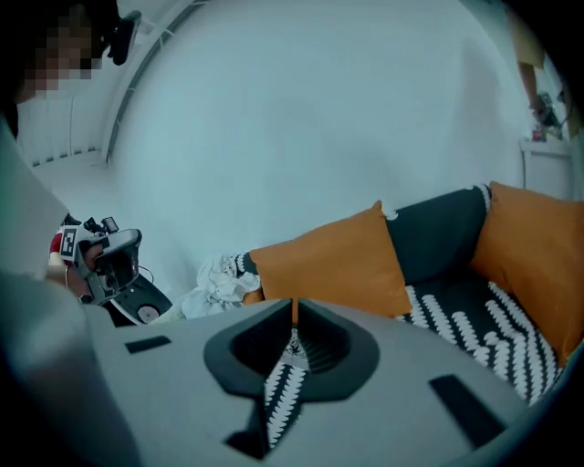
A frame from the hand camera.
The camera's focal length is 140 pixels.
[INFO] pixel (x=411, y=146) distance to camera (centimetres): 35
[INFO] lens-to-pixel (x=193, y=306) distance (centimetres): 47
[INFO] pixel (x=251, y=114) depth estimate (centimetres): 45
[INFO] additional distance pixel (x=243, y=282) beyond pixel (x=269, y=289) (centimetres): 9
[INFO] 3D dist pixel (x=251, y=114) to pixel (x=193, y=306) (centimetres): 83
